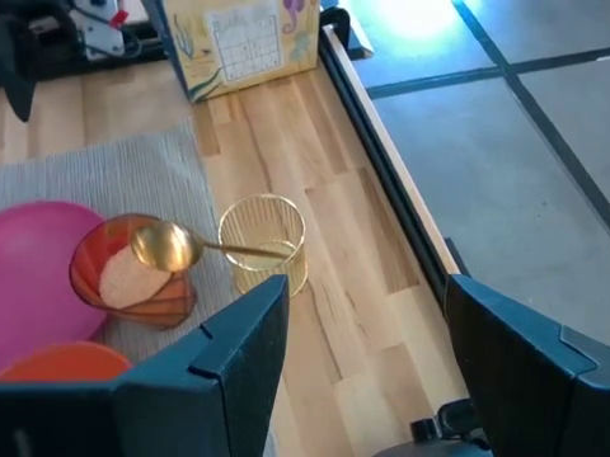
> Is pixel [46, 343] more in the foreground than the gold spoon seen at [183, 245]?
no
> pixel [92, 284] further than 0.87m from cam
no
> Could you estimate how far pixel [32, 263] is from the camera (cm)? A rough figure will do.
Maybe 47cm.
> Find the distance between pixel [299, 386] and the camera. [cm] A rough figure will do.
42cm, roughly.
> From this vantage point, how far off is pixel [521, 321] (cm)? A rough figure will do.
Maybe 8cm.
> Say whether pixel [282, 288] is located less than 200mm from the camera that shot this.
yes
